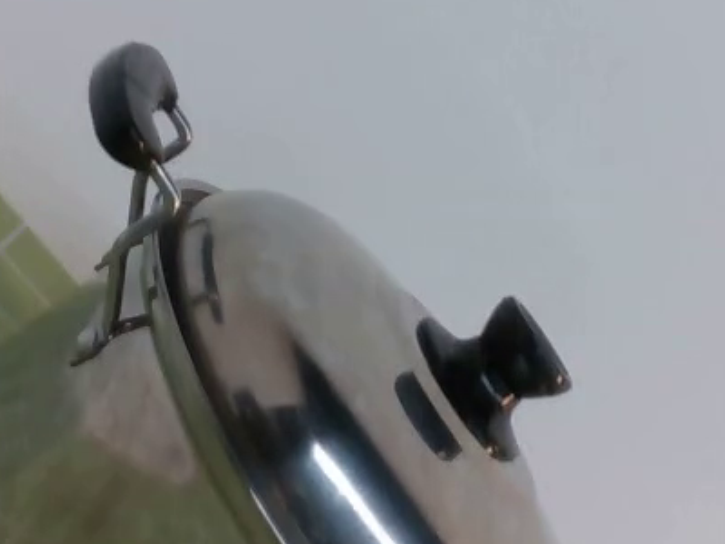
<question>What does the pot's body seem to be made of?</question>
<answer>It seems to be made of polished metal, probably stainless steel.</answer>
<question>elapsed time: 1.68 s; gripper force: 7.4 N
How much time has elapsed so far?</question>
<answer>The elapsed time is 1.68 s.</answer>
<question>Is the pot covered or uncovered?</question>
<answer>It is covered, with its lid on.</answer>
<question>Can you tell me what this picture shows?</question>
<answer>It shows a tilted close-up of a shiny silver pot with a domed lid, a black knob and a dark side handle, against a pale wall with a bit of green tile at the left.</answer>
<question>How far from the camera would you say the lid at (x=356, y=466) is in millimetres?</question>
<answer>295 millimeters</answer>
